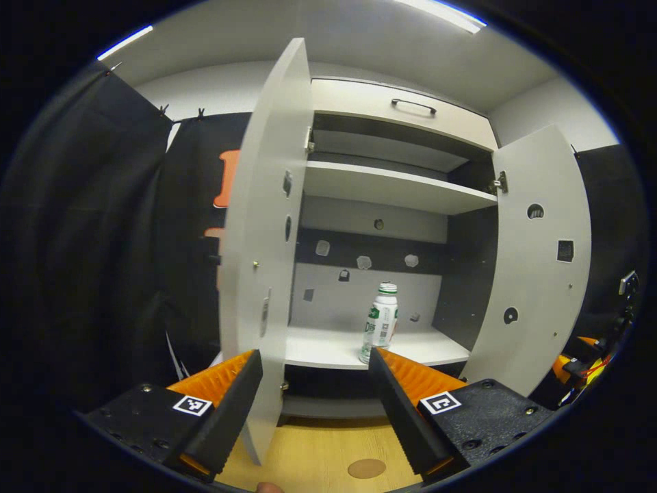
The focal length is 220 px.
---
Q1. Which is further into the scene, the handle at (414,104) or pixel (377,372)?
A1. The handle at (414,104) is deeper.

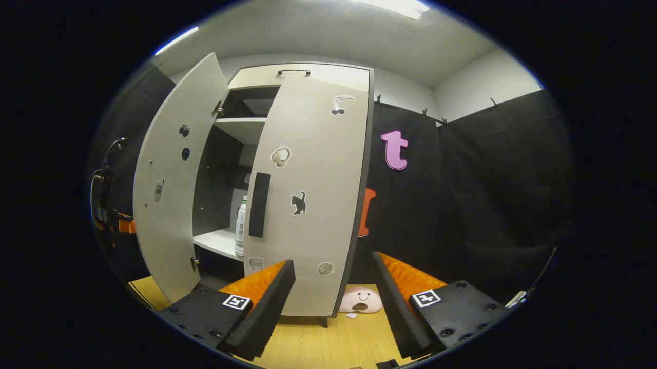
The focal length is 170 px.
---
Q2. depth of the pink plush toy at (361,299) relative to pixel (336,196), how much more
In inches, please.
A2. Roughly 5.8 inches farther from the camera.

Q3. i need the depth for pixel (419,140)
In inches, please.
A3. Close to 39.3 inches.

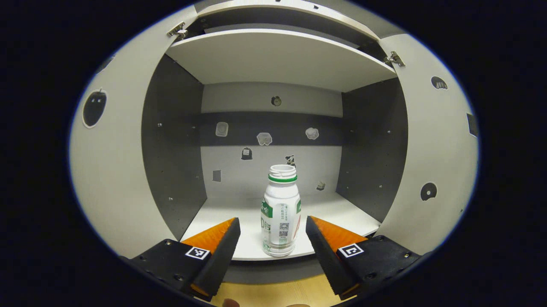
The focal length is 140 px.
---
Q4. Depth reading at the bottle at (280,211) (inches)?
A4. That's 6.6 inches.

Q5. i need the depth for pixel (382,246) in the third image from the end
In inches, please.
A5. Its depth is about 27.0 inches.

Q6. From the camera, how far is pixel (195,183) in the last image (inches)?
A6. Close to 13.4 inches.

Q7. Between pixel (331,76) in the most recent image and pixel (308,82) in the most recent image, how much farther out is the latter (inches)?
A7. It's 2.6 inches deeper.

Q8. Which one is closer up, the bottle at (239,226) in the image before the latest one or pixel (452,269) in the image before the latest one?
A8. The bottle at (239,226) in the image before the latest one is closest.

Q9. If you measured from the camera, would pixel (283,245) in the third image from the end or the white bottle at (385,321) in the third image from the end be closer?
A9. Pixel (283,245) in the third image from the end is closer.

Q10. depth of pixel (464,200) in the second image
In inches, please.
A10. That's 30.4 inches.

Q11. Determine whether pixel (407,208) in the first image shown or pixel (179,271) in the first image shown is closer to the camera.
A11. Pixel (407,208) in the first image shown is closer.

